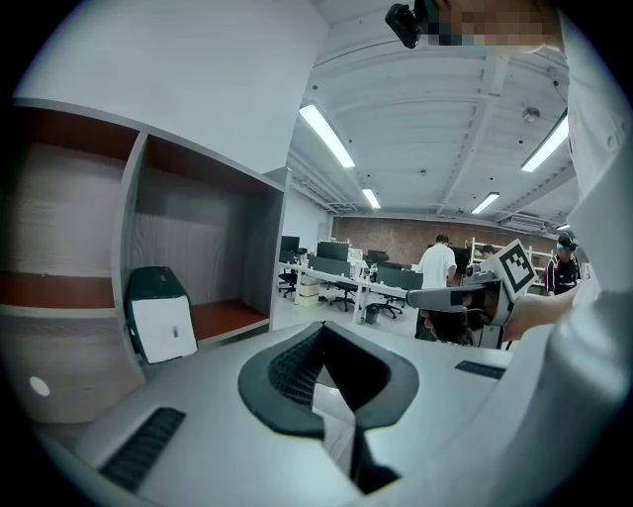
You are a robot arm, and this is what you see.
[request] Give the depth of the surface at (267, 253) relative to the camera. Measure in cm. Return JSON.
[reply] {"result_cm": 31.2}
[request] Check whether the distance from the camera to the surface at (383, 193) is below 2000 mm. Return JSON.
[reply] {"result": false}
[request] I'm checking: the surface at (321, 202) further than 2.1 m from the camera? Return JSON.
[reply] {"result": true}
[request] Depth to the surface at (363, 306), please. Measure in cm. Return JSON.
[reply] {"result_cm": 265.9}
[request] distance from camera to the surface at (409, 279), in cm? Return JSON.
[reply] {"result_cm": 186.7}
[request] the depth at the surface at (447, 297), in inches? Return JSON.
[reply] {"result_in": 5.5}
